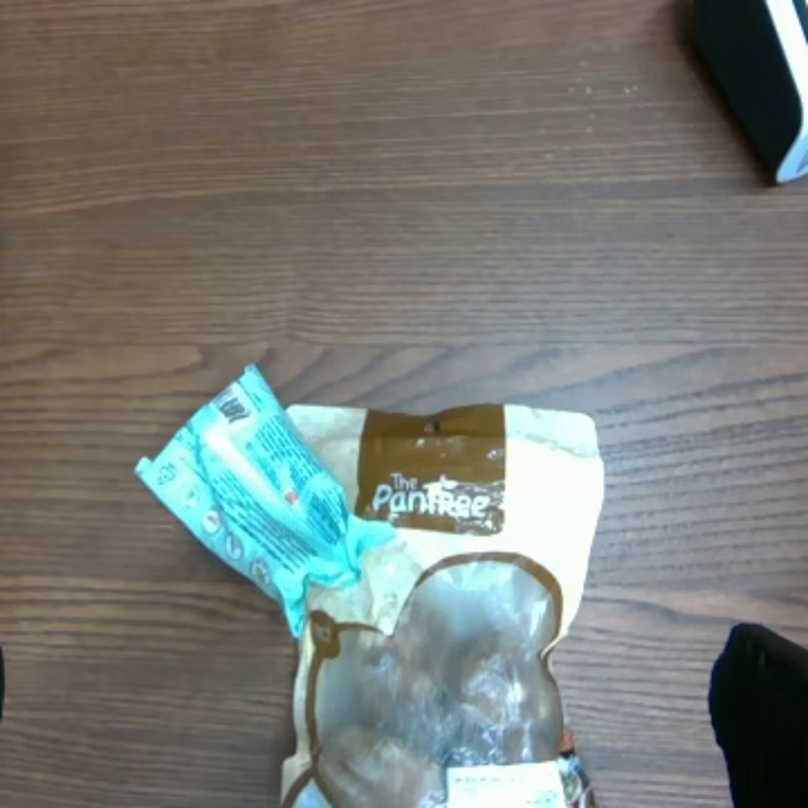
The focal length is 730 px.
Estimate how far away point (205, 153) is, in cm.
41.2
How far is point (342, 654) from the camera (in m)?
0.33
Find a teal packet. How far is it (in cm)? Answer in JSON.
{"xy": [236, 479], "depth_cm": 33.5}
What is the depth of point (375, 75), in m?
0.41
